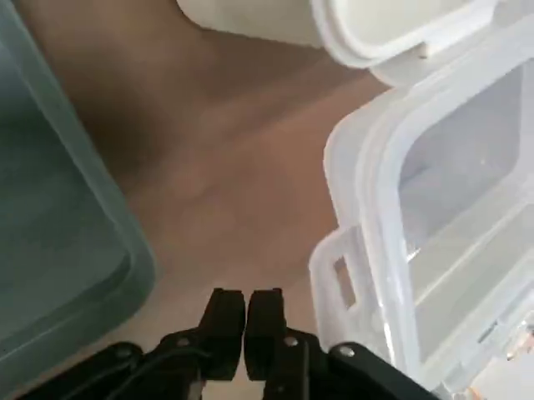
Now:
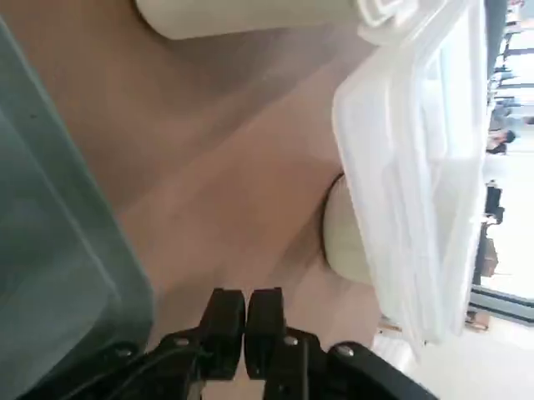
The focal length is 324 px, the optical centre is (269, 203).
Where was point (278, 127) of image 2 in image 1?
[336, 117]
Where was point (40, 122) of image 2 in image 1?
[65, 115]
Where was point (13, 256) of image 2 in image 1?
[43, 218]
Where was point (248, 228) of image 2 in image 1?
[280, 216]
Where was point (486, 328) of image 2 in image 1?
out of view
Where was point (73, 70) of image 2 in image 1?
[105, 63]
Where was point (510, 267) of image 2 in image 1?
out of view
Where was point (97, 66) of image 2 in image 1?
[128, 58]
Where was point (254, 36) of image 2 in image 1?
hidden
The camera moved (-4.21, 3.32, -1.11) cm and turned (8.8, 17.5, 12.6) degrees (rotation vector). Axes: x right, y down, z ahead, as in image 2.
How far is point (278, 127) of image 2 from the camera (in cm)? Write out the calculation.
Same point in image 1: (336, 117)
Lens distortion: small
Without the rotation = (336, 117) rotated by (-8.8, -17.5, -12.6) degrees = (222, 168)
Parallax in x = 222 - 278 = -56 px
Pixels from centre = 222 - 269 = -47 px
Depth = (focal length * move right - pixels from centre * move ahead) / parallax = (324 * (-4.21) - (-47) * (-1.11)) / (-56) = (-1364.04 - 52.17) / (-56) = -1416.21 / (-56) = 25.3 cm
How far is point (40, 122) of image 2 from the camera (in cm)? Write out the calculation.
Same point in image 1: (65, 115)
Lens distortion: small
Without the rotation = (65, 115) rotated by (-8.8, -17.5, -12.6) degrees = (-119, 220)
Parallax in x = -119 - 40 = -159 px
Pixels from centre = -119 - 269 = -388 px
Depth = (focal length * move right - pixels from centre * move ahead) / parallax = (324 * (-4.21) - (-388) * (-1.11)) / (-159) = (-1364.04 - 430.68) / (-159) = -1794.72 / (-159) = 11.3 cm
